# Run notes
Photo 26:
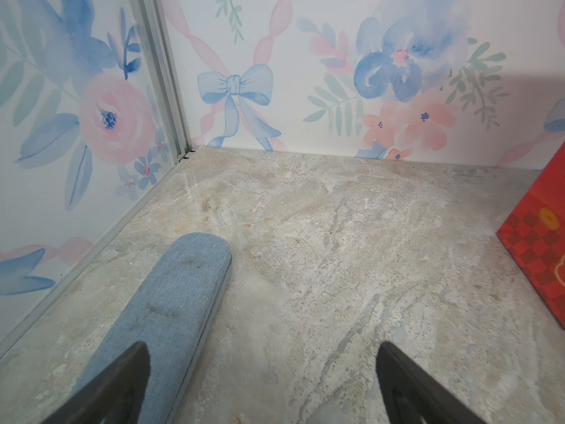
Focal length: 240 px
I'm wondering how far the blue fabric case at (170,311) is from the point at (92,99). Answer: About 30.6 centimeters, straight-line.
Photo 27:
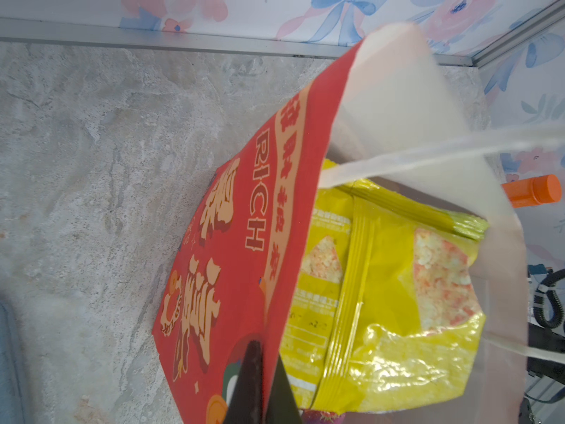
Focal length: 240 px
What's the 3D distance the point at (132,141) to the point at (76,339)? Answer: Looks like 21.7 centimeters.
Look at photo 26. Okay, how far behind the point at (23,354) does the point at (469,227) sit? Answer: Roughly 13.0 centimeters.
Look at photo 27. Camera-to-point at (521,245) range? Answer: About 13.3 centimeters from the camera.
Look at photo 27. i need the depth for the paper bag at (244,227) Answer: It's about 10.8 centimeters away.
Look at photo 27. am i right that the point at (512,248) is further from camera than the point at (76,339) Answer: nope
